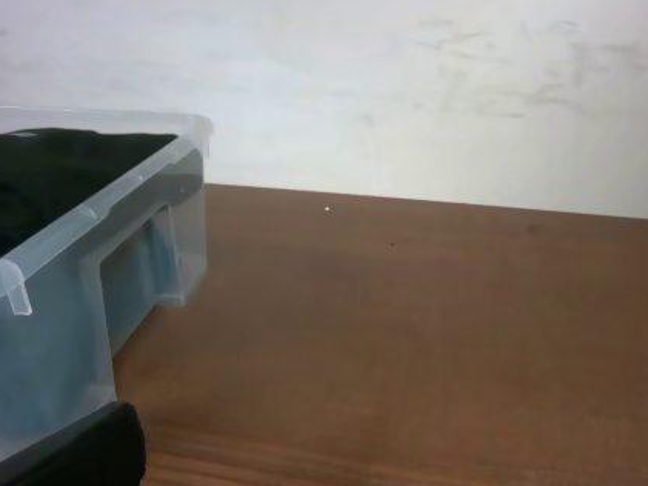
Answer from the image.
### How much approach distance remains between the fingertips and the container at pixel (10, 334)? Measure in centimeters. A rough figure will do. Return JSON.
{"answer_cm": 12}

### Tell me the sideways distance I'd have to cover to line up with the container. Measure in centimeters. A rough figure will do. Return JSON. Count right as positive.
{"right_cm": -18}

